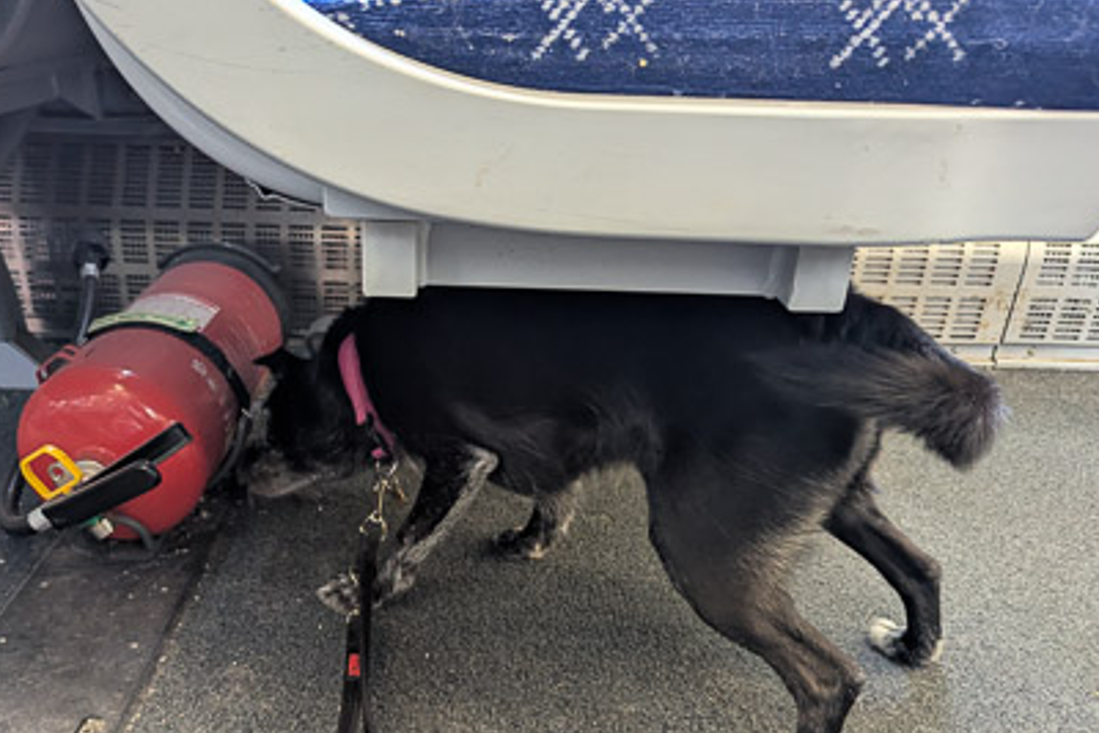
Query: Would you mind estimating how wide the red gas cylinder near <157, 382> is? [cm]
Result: Approximately 15.6 cm.
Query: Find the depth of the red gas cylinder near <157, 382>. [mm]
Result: Approximately 881 mm.
